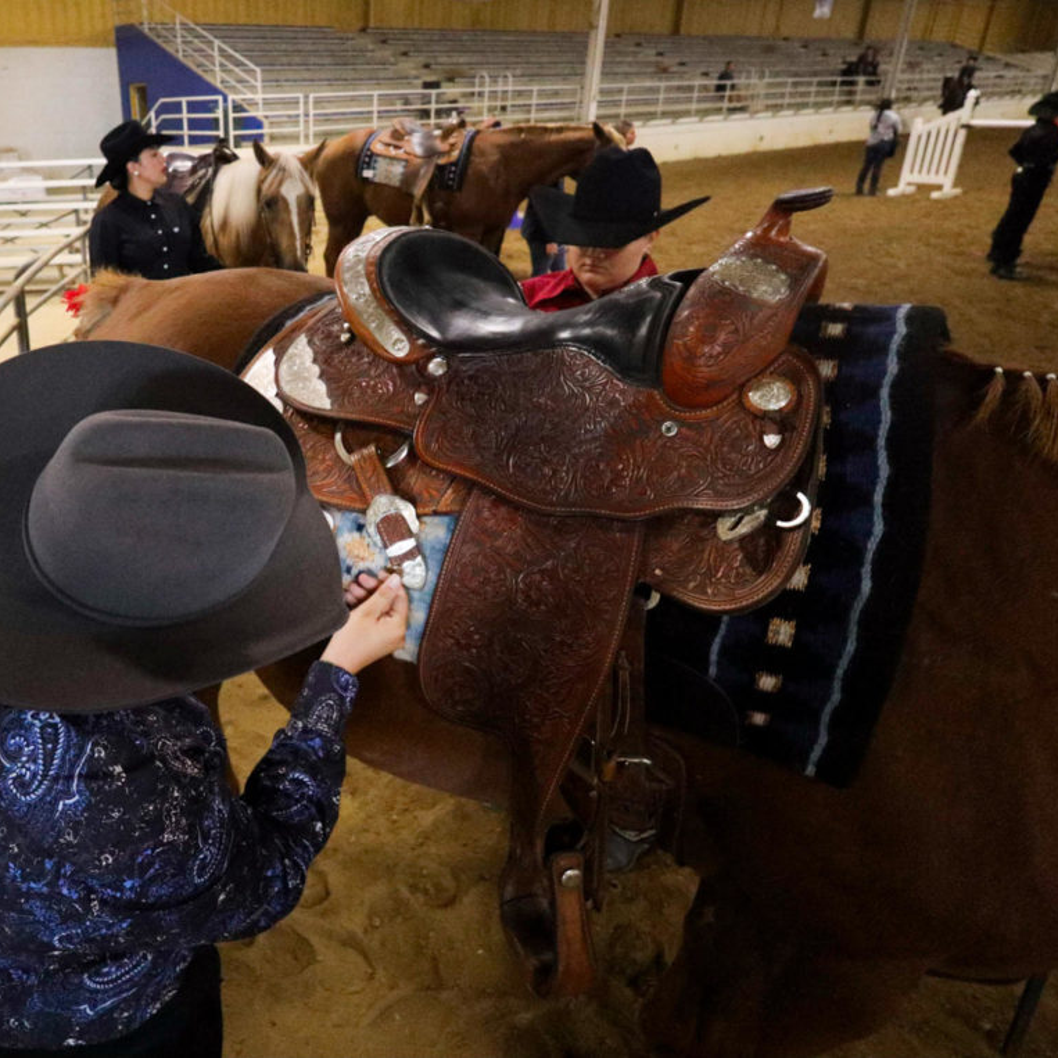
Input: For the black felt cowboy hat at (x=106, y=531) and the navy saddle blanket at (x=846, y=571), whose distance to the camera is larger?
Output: the navy saddle blanket
